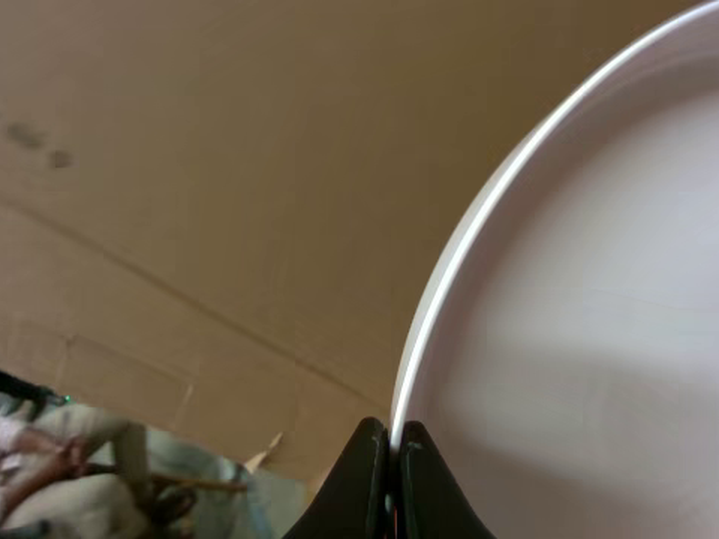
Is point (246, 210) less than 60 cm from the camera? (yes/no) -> yes
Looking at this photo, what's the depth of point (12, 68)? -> I'd say 32.5 cm.
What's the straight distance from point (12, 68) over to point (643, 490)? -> Somewhere around 40.9 cm.
